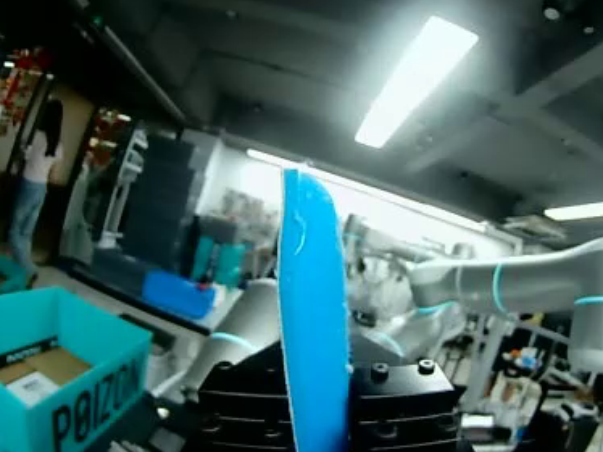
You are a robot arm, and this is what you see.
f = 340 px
From the viewpoint of this photo, the point at (545, 36) is 1.63 m away.
The point at (474, 210) sits 4.42 m from the camera.
In this photo, of the point at (574, 125) and the point at (553, 63), the more distant one is the point at (574, 125).
The estimated depth of the point at (221, 50) from the camera is 3.33 m.
Between the point at (281, 8) and the point at (565, 215), the nearer to the camera turns out to be the point at (281, 8).
